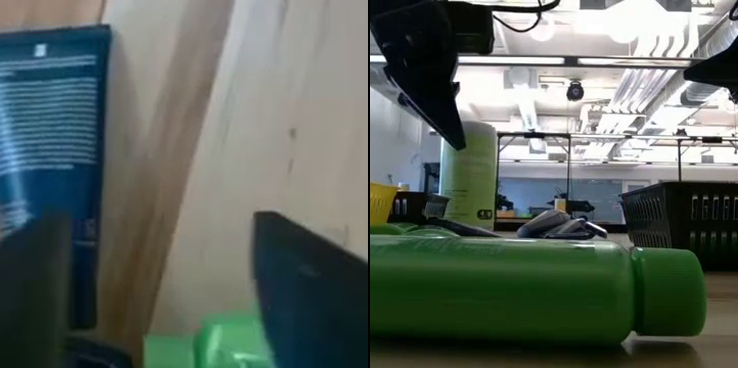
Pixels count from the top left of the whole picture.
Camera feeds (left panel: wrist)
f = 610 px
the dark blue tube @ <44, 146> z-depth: 8 inches
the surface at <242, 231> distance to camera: 8 inches
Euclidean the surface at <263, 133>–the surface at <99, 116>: 2 inches
